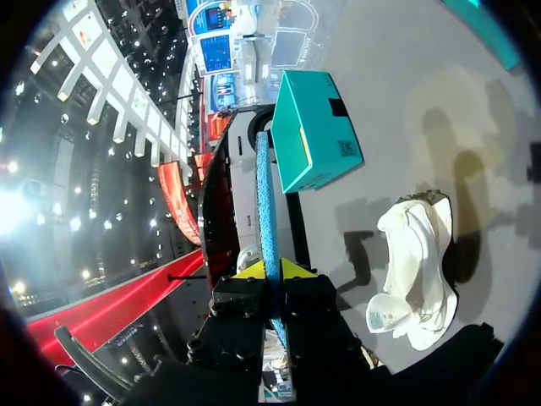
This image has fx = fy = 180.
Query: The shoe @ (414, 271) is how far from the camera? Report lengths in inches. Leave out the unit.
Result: 6.6
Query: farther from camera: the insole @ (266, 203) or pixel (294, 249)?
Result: pixel (294, 249)
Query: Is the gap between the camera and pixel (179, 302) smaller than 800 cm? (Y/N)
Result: Y
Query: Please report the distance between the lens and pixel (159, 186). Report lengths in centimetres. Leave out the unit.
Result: 599.9
